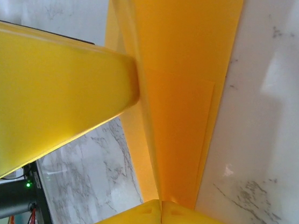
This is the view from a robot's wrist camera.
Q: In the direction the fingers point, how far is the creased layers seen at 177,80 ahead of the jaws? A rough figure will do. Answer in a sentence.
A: The forward offset of the creased layers seen at 177,80 from the gripper's fingertips along the gripper's axis is 1 cm.
